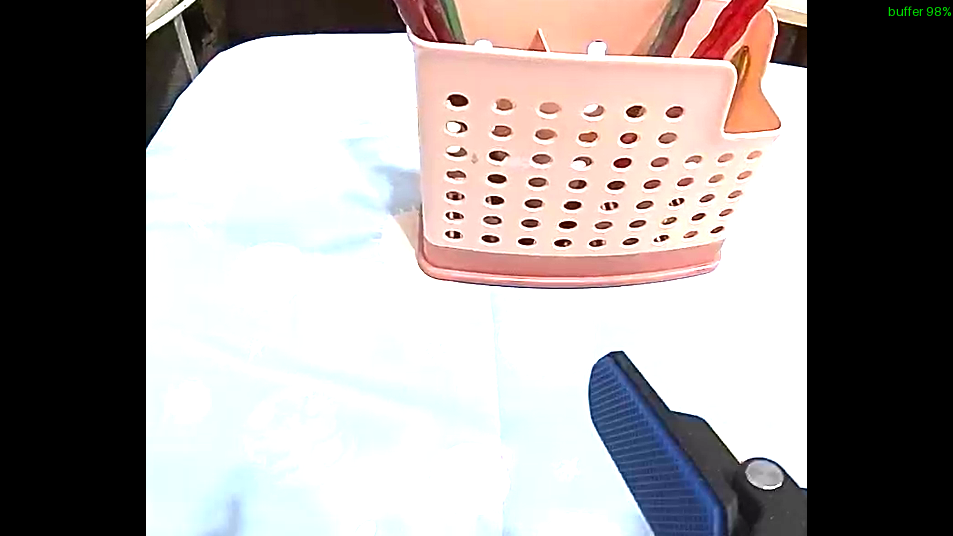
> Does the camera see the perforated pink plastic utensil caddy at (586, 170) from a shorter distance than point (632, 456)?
No
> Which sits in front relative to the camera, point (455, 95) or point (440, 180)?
Point (455, 95)
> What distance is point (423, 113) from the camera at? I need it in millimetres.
Approximately 230 millimetres
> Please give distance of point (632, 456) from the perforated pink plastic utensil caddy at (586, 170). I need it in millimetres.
Approximately 167 millimetres
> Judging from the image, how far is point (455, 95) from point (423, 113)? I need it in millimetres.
Approximately 17 millimetres
